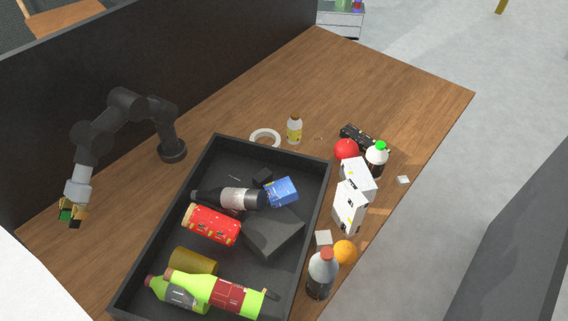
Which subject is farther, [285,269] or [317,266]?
[285,269]

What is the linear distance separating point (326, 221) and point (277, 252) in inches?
7.35

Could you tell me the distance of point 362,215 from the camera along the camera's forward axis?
977 millimetres

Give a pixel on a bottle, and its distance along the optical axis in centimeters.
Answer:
(321, 275), 81.2 centimeters

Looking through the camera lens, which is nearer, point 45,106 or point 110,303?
point 110,303

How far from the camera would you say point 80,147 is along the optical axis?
93.2 centimetres

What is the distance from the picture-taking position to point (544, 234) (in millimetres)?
960

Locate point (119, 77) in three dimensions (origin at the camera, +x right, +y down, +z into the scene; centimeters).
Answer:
(-47.8, -24.0, 106.6)

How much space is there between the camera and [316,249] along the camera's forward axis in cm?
100.2

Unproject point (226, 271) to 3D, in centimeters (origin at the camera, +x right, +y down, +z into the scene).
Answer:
(-15.2, 29.4, 97.4)

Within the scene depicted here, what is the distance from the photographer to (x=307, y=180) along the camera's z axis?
3.860 feet

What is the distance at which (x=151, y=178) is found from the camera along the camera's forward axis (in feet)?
3.832

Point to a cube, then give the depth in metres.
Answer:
(322,239), 0.996 metres

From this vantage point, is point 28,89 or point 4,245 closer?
point 28,89

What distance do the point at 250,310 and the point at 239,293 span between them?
0.141 feet

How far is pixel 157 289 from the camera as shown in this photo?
88.3 cm

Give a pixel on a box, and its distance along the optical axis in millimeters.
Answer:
[359,176], 1103 millimeters

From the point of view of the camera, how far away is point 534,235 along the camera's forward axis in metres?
1.045

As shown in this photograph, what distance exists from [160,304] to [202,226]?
219 millimetres

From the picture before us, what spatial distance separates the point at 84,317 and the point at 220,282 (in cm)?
105.8
